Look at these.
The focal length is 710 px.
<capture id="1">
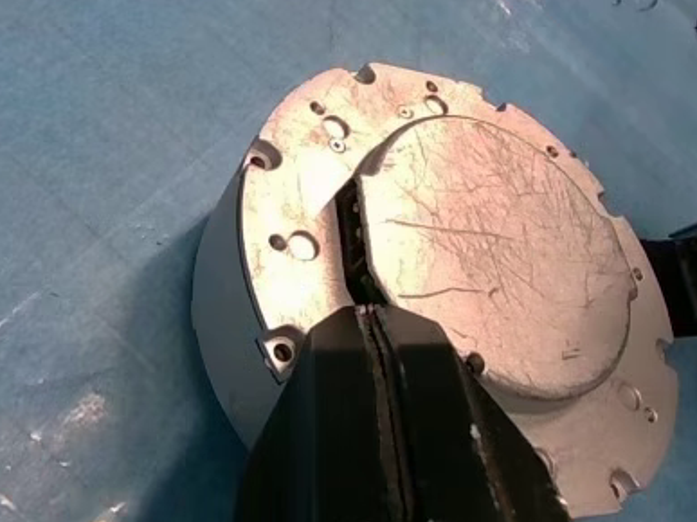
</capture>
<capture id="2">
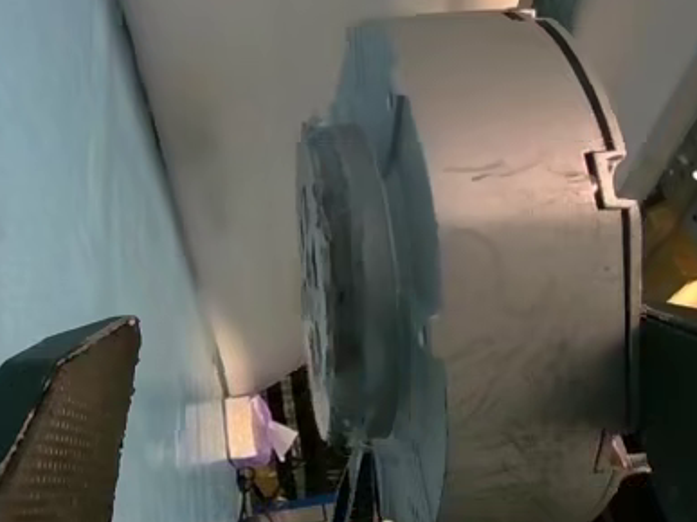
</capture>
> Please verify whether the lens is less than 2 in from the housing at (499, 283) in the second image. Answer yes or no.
No
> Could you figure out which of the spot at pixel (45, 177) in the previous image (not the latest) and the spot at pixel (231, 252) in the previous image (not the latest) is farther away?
Comparing the spot at pixel (231, 252) in the previous image (not the latest) and the spot at pixel (45, 177) in the previous image (not the latest), the more distant object is the spot at pixel (45, 177) in the previous image (not the latest).
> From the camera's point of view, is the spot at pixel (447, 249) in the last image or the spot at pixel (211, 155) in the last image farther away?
When the spot at pixel (211, 155) in the last image and the spot at pixel (447, 249) in the last image are compared by camera distance, the farther is the spot at pixel (211, 155) in the last image.
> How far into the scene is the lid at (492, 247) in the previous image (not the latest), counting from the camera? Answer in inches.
From where the picture was taken, the lid at (492, 247) in the previous image (not the latest) is about 4.8 in away.
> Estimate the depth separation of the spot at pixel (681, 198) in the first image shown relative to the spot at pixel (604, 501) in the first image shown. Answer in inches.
The front-to-back separation from the spot at pixel (604, 501) in the first image shown back to the spot at pixel (681, 198) in the first image shown is 5.9 in.
